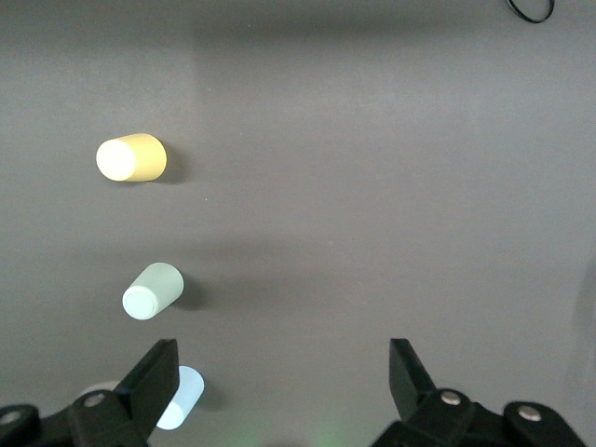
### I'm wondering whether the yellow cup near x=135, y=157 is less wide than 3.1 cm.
no

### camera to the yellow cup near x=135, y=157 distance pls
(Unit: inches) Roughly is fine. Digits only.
20

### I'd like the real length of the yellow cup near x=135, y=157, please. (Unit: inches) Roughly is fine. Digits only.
4

